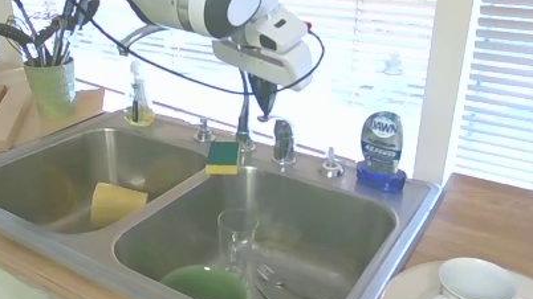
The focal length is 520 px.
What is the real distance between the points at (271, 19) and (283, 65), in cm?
7.3
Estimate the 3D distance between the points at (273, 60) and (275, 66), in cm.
1.1
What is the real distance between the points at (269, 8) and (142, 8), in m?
0.186
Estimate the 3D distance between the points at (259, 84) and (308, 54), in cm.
12.6
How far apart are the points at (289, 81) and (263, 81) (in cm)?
7.7
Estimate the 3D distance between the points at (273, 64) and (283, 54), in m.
0.046
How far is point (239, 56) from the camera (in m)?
0.868
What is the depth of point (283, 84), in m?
0.823
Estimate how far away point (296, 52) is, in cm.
77.5
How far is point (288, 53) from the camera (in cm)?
77.1
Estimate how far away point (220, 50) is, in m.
0.900
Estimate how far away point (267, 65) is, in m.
0.825
